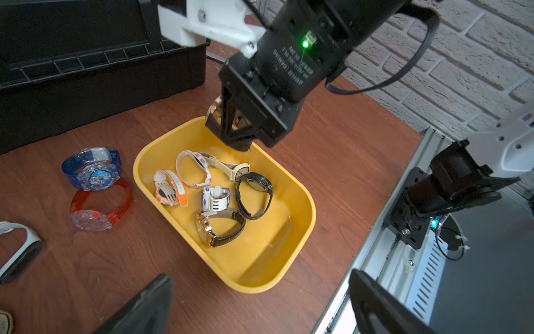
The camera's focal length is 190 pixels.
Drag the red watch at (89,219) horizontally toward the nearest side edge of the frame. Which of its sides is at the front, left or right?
Left.
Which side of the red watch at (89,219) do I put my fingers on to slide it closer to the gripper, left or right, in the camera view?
Left.
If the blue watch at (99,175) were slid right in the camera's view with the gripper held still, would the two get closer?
Yes.
